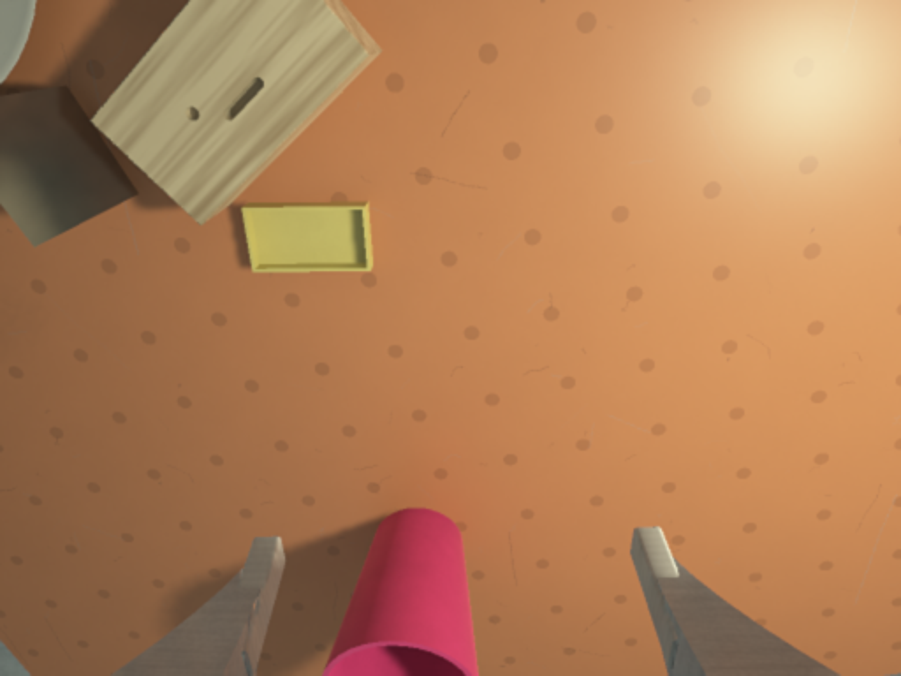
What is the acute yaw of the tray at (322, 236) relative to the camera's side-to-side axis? 1°.
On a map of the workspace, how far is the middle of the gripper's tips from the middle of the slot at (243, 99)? 12cm.
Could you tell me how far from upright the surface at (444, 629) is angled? 7°.
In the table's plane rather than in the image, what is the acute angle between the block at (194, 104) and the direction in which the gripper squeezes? 40°.
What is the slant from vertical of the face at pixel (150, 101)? 90°.
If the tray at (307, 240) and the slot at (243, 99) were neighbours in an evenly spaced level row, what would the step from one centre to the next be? 7cm.
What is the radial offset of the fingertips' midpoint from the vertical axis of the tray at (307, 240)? 9cm.
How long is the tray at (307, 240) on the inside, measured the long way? 6cm.
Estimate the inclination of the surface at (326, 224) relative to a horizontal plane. 0°.
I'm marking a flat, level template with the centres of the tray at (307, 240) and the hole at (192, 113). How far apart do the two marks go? 8cm.
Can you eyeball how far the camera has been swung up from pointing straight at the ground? 27°.
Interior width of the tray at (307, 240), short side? 3cm.
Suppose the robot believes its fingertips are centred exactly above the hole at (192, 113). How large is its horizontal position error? 14cm.
